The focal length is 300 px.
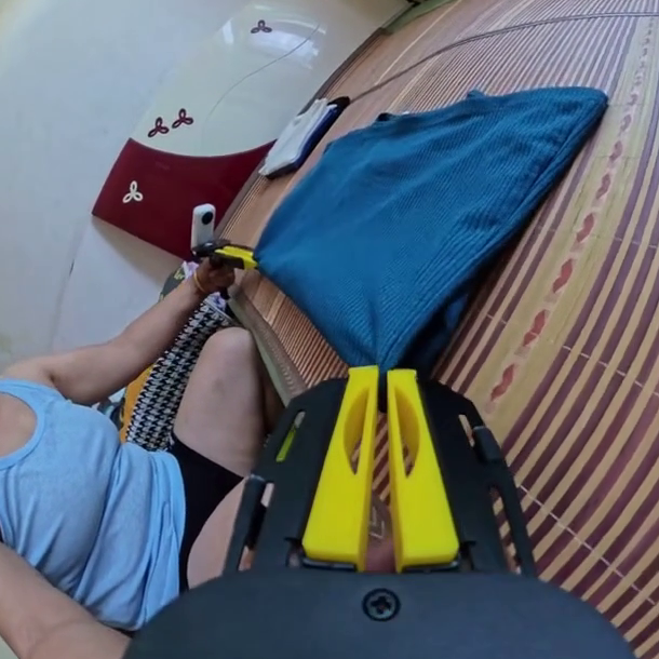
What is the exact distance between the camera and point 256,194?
1.570 meters

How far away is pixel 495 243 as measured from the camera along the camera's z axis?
0.794ft

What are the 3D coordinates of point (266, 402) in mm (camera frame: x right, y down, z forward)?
(-187, 206, 863)

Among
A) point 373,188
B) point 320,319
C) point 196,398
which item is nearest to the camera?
point 320,319

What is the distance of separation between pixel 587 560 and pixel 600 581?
0.67 inches

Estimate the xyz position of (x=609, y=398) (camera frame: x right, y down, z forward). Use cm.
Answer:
(17.1, 3.8, 13.1)

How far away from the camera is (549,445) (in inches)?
6.03

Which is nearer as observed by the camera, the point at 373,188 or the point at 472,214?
the point at 472,214

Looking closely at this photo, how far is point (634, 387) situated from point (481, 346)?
0.130 m

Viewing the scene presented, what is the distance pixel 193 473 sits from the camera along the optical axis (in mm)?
712

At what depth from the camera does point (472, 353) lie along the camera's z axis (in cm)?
24.2

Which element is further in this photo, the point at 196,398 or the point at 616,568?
the point at 196,398

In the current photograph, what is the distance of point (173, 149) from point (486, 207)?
5.870 feet

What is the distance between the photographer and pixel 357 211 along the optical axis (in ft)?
1.697

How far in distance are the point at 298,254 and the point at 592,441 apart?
0.593m

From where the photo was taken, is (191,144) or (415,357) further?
(191,144)

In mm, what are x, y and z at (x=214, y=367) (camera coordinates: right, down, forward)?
(-320, 98, 813)

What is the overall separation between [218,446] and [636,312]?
3.005ft

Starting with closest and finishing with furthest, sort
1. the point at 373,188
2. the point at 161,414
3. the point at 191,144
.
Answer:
1. the point at 373,188
2. the point at 161,414
3. the point at 191,144

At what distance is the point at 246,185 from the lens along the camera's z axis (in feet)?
5.205

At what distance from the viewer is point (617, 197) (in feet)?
0.546

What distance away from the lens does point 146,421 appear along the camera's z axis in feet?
3.938

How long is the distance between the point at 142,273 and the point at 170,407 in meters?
0.865
